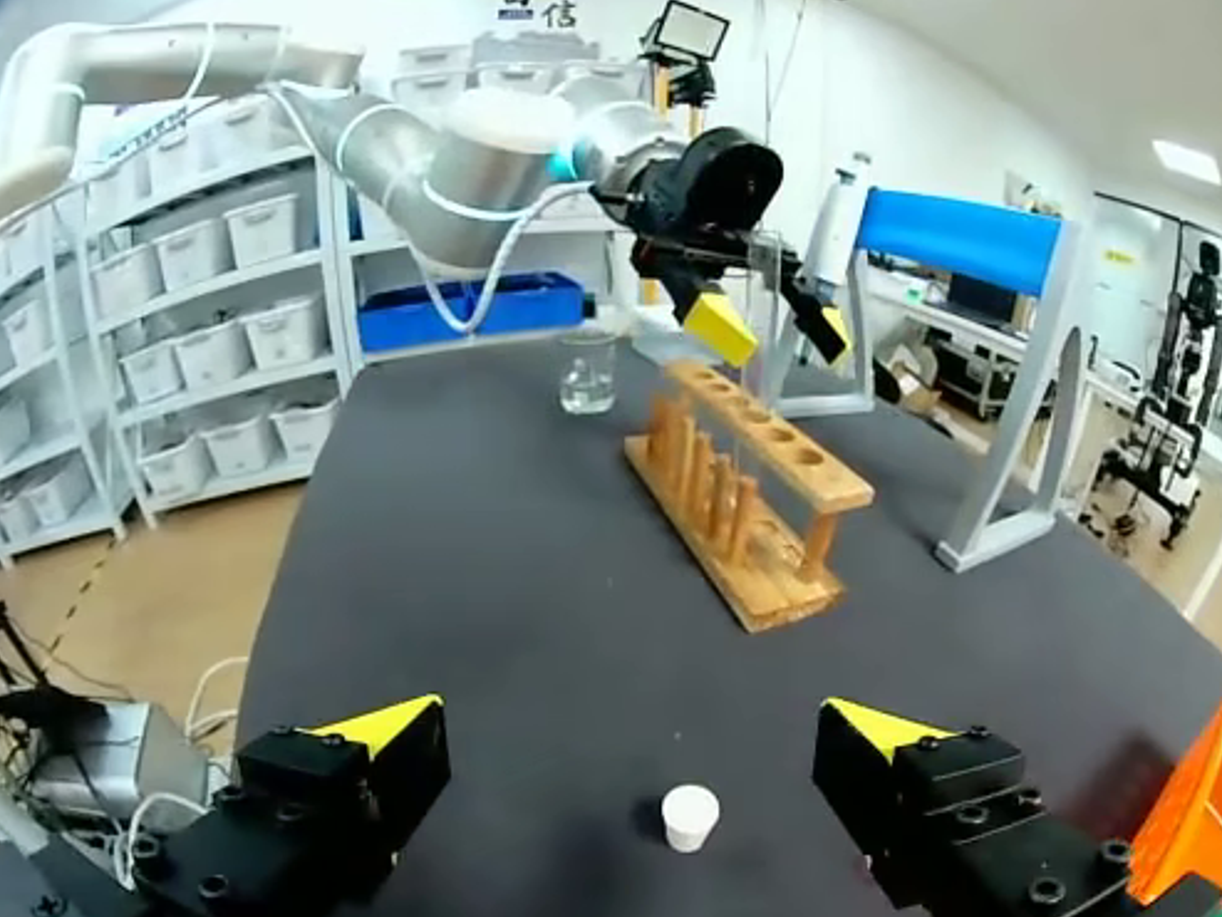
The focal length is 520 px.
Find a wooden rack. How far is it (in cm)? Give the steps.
Position in the image: (769, 573)
Opposite edges: (698, 558), (794, 427)
Size in pixels = sqrt((794 - 698)**2 + (558 - 427)**2) = 162 px
Physical size ~ 10.5 cm
Distance = focal length * physical size / size in pixels = 520 * 10.5 / 162 = 33.7 cm
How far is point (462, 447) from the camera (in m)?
0.49
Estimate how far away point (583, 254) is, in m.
2.28
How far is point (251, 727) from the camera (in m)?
0.21
